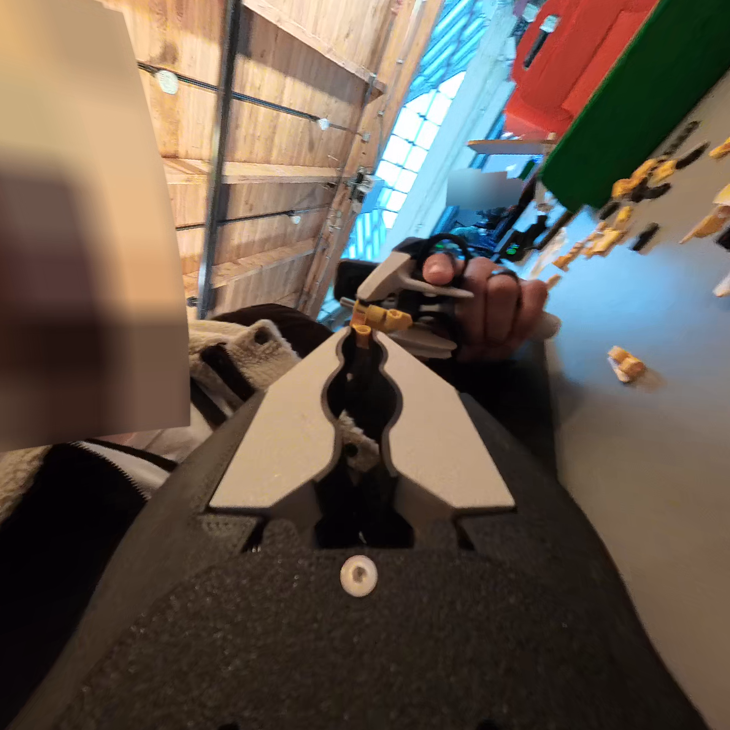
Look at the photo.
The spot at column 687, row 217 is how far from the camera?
Approx. 236 millimeters.

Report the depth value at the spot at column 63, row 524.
Approx. 197 millimeters.

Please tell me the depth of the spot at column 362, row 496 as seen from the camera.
Approx. 269 millimeters.

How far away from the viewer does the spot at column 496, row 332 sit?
Approx. 220 millimeters.

